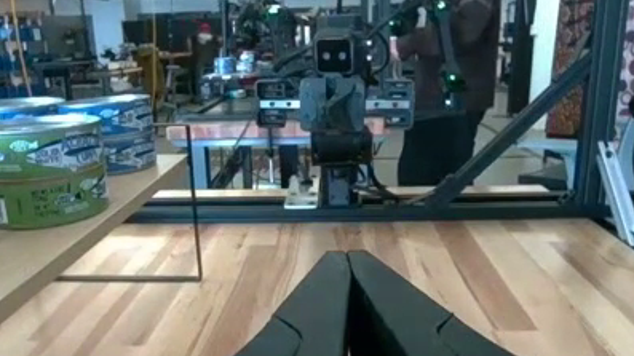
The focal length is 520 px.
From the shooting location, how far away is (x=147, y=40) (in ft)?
14.368

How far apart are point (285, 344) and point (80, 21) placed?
194.03 inches

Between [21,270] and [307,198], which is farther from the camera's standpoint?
[307,198]

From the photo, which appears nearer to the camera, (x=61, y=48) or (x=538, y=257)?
(x=538, y=257)

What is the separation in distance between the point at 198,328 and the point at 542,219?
0.531 m

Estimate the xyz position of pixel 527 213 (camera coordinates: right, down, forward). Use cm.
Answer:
(31.2, 5.2, 77.3)

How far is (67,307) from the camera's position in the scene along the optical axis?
0.531 meters

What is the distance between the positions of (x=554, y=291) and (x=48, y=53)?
4816 mm

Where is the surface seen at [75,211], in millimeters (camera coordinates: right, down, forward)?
(-162, 23, 342)

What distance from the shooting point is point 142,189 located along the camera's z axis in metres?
0.428

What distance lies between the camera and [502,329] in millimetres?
472

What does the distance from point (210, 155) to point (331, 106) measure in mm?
1440

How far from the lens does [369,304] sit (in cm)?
8.2

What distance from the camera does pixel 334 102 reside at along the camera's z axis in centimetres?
58.0

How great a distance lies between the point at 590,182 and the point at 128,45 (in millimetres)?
4274

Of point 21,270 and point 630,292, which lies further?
point 630,292

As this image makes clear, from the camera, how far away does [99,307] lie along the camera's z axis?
0.530 m

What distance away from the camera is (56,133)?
0.327 m

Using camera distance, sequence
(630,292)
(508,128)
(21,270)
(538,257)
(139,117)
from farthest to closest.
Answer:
(508,128), (538,257), (630,292), (139,117), (21,270)

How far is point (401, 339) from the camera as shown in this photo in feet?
0.223

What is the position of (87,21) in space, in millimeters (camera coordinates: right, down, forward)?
(-1961, -1332, 4358)

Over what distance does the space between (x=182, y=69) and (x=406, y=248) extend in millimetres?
4036

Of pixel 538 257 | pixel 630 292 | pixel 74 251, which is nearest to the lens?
pixel 74 251
